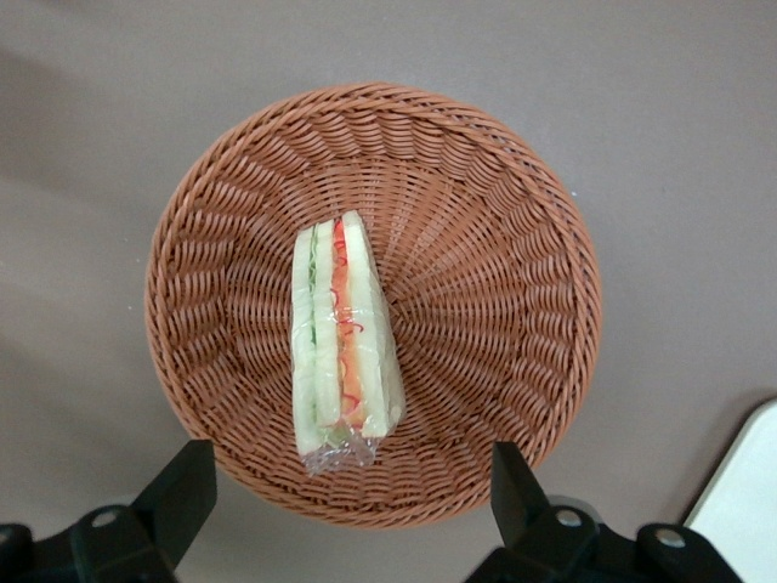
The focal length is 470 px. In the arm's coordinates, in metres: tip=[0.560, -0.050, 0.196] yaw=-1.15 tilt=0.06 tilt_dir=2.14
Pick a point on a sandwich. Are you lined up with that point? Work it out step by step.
Sandwich: pixel (344, 340)
Spot straight below the gripper: (377, 366)
Error right in the picture ≈ -0.018 m
Error up in the picture ≈ 0.013 m
Picture right, in the arm's axes = (cos(yaw), sin(yaw)) = (cos(-1.15), sin(-1.15)) = (0.408, -0.913)
Picture up, in the arm's axes = (-sin(yaw), cos(yaw)) = (0.913, 0.408)
Move = error right * picture right + error up * picture up = -0.018 * (0.408, -0.913) + 0.013 * (0.913, 0.408) = (0.005, 0.022) m
Goal = tip + move = (0.560, -0.050) + (0.005, 0.022) = (0.565, -0.028) m
Length of the move = sqrt(0.005^2 + 0.022^2) = 0.023 m
Lined up (within 0.02 m)? 0.023 >= 0.02, so no
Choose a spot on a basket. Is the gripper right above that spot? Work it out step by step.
Basket: pixel (510, 255)
Spot straight below the gripper: (377, 366)
Error right in the picture ≈ 0.086 m
Error up in the picture ≈ 0.051 m
Picture right, in the arm's axes = (cos(yaw), sin(yaw)) = (cos(-1.15), sin(-1.15)) = (0.408, -0.913)
Picture up, in the arm's axes = (-sin(yaw), cos(yaw)) = (0.913, 0.408)
Move = error right * picture right + error up * picture up = 0.086 * (0.408, -0.913) + 0.051 * (0.913, 0.408) = (0.082, -0.058) m
Goal = tip + move = (0.560, -0.050) + (0.082, -0.058) = (0.642, -0.108) m
Length of the move = sqrt(0.082^2 + (-0.058)^2) = 0.100 m
Lined up (within 0.02 m)? 0.100 >= 0.02, so no
